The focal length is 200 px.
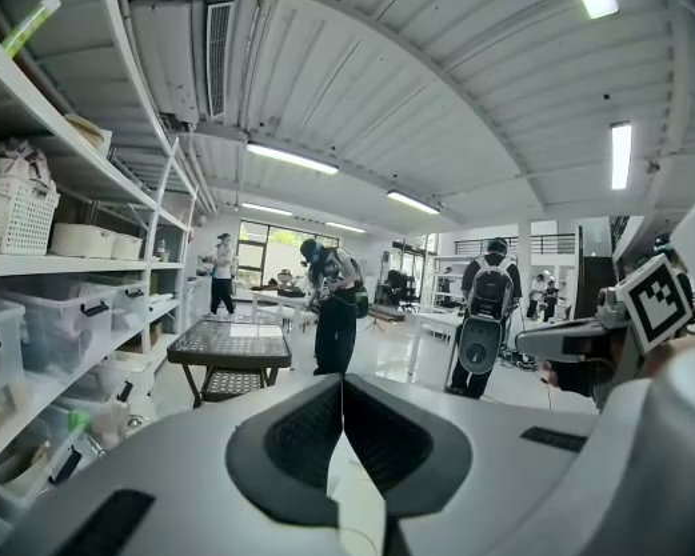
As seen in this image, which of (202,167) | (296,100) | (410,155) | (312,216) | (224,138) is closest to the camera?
(296,100)

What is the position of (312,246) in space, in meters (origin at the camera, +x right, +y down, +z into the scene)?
(-0.344, -0.319, 1.967)

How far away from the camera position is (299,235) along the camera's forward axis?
16.149ft

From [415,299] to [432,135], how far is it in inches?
140.79

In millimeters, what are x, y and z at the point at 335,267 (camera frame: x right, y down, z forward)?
(-119, -106, 1984)

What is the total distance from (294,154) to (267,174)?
61.01 inches

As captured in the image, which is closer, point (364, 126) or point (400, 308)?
point (364, 126)

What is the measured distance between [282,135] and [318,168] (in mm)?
716

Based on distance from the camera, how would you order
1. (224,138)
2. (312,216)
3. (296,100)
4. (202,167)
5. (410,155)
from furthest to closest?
(312,216)
(202,167)
(410,155)
(224,138)
(296,100)

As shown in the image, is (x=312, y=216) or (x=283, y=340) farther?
(x=312, y=216)

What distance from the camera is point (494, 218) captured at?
378.2 centimetres

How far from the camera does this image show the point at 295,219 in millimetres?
4801

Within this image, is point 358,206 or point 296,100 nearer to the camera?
point 296,100

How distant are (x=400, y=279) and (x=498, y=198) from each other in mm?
2658

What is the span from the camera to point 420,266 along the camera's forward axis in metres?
4.78

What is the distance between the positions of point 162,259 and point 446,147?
3.46 metres

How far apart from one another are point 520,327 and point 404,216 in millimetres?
3481

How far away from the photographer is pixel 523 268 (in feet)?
10.54

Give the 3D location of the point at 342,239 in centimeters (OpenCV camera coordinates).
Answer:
(-13.3, -97.0, 498.0)

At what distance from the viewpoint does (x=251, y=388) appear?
1092 mm

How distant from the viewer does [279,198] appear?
418.7 centimetres

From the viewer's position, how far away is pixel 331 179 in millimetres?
3505

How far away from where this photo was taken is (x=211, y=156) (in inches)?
108.37
